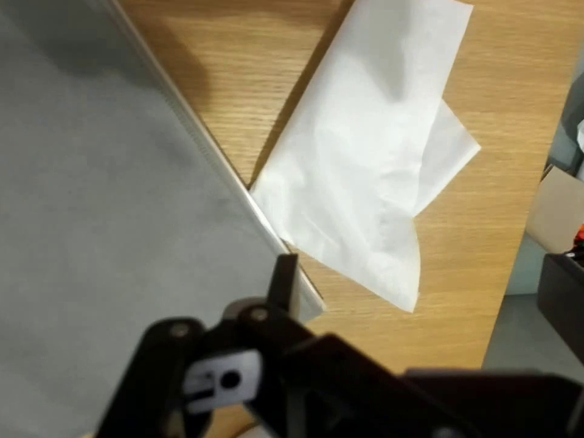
How far back from the lens is the point at <433, 120>? Measure in cm. Roughly is fine.
23 cm
From the camera's viewpoint, is the point at <550, 18> closer in than the point at <111, 333>?
yes
The napkin located at <361, 151> is less than 30 cm from camera, true?
yes
What depth does the camera see the point at <44, 331> at? Measure in cm. Roughly is fine.
26 cm
Find out if the point at <373, 173> is farther than 10 cm from the camera
yes
Tell me the distance from the viewpoint to the point at <117, 226>. Measure in cm. Roughly is fine.
23 cm
What is the depth value of the point at <323, 227>? Measure in cm. Roughly is fine.
25 cm
